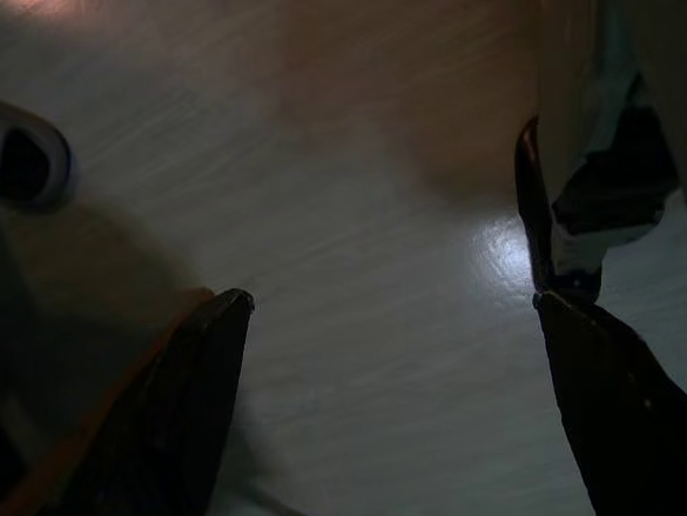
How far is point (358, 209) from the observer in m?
0.509

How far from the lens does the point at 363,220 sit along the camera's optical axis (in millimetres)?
512

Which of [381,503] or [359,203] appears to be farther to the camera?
[381,503]

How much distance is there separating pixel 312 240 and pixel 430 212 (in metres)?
0.133

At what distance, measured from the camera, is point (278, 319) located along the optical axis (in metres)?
0.577

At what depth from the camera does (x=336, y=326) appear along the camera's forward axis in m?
0.562

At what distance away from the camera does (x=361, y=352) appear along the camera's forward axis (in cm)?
56.5

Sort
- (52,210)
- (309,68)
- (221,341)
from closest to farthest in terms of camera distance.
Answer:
(221,341), (309,68), (52,210)

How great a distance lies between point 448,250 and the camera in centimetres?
50.4

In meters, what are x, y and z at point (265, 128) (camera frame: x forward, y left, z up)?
(0.504, 0.081, 0.136)

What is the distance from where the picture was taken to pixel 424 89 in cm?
45.6

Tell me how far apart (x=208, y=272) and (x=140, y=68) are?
0.237 meters

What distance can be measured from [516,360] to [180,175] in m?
0.430

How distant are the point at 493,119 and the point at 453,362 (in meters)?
0.269

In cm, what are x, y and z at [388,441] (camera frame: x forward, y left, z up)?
(59.3, -5.6, -22.8)

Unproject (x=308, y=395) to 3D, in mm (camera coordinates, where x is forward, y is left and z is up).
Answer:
(602, 44, -172)

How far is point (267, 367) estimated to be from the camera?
1.983 ft

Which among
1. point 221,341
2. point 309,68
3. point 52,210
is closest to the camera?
point 221,341

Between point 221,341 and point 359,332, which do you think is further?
point 359,332

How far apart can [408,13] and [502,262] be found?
26.2 centimetres

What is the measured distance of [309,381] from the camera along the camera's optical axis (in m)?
0.595

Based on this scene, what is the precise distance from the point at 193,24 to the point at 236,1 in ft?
0.176

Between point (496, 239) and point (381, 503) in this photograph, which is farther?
point (381, 503)
